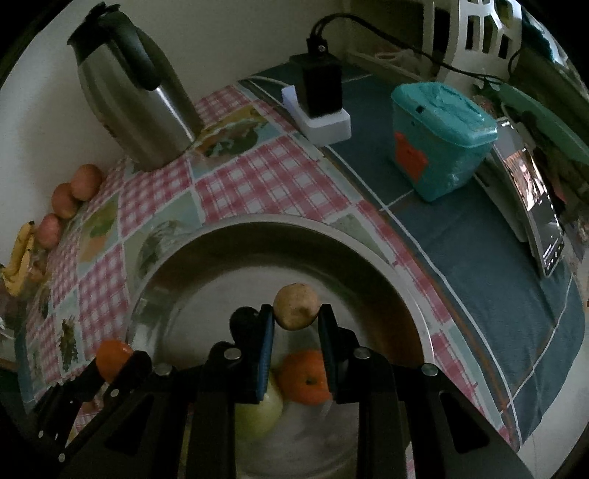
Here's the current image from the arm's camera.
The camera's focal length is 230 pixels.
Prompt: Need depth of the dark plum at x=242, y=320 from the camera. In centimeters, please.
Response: 15

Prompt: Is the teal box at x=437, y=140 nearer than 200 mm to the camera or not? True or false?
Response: true

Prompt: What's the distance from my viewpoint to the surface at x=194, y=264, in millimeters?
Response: 175

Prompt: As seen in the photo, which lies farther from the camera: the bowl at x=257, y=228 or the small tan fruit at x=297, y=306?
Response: bowl

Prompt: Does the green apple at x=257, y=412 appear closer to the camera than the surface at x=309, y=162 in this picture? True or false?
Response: true

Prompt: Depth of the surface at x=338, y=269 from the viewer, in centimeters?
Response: 16

